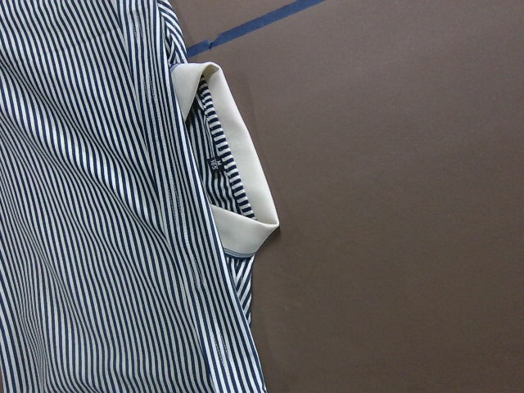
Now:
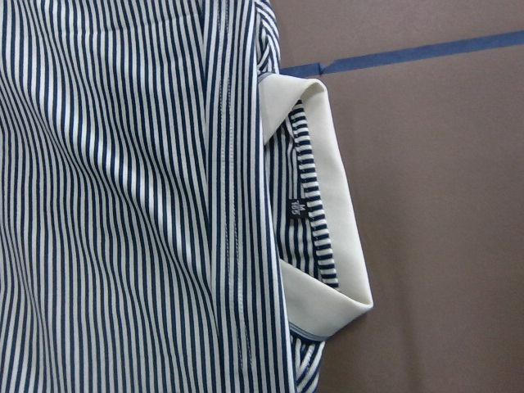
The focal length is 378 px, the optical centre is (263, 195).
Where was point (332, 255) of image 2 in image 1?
[245, 194]
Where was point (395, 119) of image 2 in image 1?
[278, 79]
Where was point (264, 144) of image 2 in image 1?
[184, 120]
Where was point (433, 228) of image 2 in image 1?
[319, 158]
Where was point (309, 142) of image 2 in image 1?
[215, 112]
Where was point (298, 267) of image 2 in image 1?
[225, 207]
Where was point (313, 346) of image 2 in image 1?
[244, 262]
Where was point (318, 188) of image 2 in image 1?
[227, 146]
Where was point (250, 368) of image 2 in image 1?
[202, 285]
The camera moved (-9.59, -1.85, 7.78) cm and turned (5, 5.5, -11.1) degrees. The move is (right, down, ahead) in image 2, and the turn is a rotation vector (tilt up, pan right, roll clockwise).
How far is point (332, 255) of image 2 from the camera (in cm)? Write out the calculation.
Same point in image 1: (245, 194)
Lens distortion: small
Without the rotation = (245, 194) rotated by (-5, -5.5, 11.1) degrees = (206, 220)
Shift in x = 206 - 332 = -126 px
Pixels from centre = 206 - 263 = -57 px
Depth = (focal length × move right - pixels from centre × move ahead) / shift = (378 × (-9.59) - (-57) × 7.78) / (-126) = (-3625.02 - (-443.46)) / (-126) = -3181.56 / (-126) = 25.3 cm
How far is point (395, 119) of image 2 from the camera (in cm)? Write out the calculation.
Same point in image 1: (278, 79)
Lens distortion: small
Without the rotation = (278, 79) rotated by (-5, -5.5, 11.1) degrees = (260, 116)
Shift in x = 260 - 395 = -135 px
Pixels from centre = 260 - 263 = -3 px
Depth = (focal length × move right - pixels from centre × move ahead) / shift = (378 × (-9.59) - (-3) × 7.78) / (-135) = (-3625.02 - (-23.34)) / (-135) = -3601.68 / (-135) = 26.7 cm
